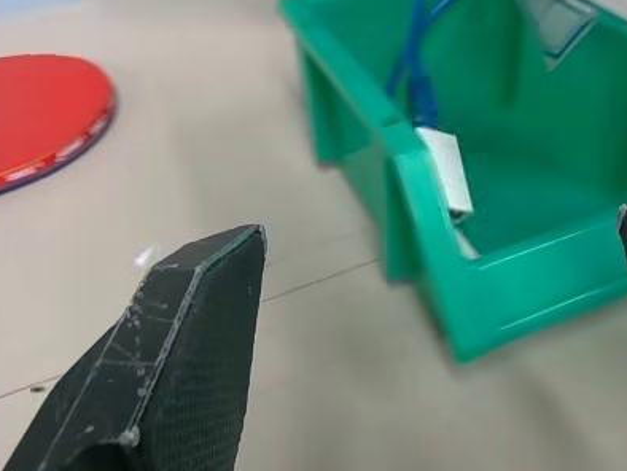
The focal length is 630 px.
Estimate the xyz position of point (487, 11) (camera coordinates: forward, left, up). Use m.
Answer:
(0.282, -0.081, 0.105)

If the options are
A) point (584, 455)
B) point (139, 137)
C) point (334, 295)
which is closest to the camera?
point (584, 455)

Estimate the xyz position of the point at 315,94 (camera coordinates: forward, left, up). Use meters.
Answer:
(0.276, -0.001, 0.062)

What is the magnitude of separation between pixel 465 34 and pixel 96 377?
0.263 meters

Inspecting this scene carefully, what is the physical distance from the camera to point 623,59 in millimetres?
216

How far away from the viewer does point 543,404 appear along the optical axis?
7.47 inches

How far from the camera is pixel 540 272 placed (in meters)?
0.190

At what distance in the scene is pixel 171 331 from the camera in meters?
0.069

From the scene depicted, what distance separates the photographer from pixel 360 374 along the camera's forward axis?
21.2 centimetres

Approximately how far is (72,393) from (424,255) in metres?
0.131

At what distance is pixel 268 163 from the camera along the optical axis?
321 millimetres

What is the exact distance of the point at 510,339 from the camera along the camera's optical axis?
0.190 metres

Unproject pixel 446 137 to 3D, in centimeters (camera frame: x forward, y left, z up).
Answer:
(23.7, -5.1, 3.8)

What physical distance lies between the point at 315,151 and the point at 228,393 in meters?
0.225

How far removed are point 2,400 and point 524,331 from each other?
0.181 metres

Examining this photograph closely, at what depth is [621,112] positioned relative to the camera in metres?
0.224

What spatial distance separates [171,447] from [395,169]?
131 mm

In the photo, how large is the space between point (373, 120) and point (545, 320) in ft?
0.273

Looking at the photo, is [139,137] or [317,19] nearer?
[317,19]

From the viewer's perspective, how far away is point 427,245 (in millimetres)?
182

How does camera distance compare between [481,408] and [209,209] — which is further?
[209,209]

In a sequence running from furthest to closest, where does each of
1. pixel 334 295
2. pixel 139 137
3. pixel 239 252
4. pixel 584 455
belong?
pixel 139 137 → pixel 334 295 → pixel 584 455 → pixel 239 252

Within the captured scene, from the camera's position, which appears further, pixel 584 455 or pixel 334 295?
pixel 334 295
